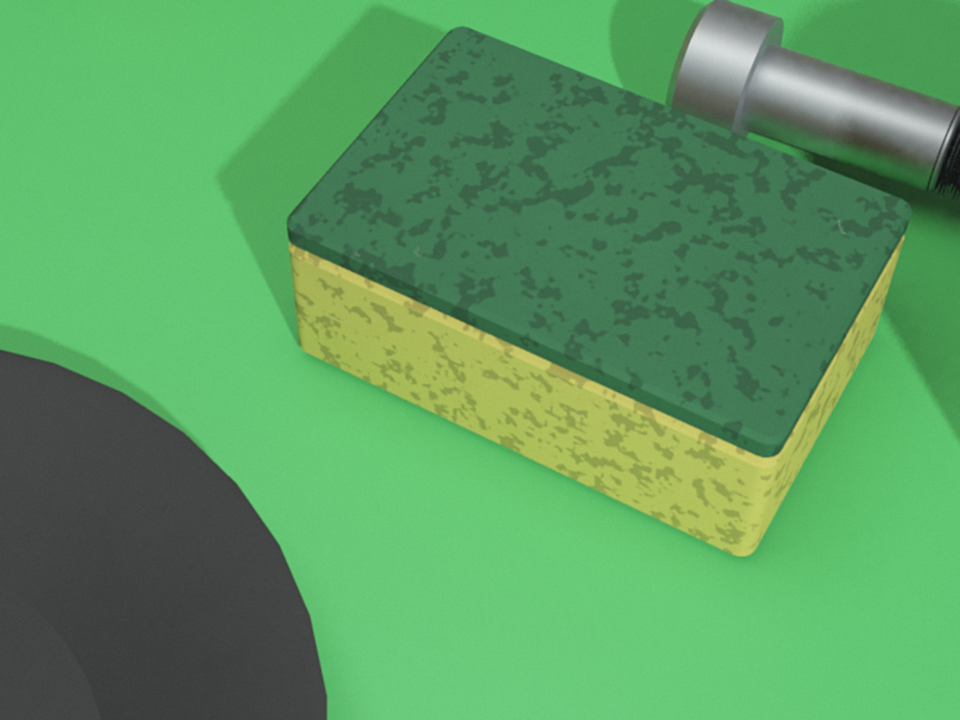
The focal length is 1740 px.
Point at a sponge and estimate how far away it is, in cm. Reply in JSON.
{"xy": [596, 282], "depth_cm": 31.7}
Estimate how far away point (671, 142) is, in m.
0.339
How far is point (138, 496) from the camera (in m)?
0.316
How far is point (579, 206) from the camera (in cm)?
32.8
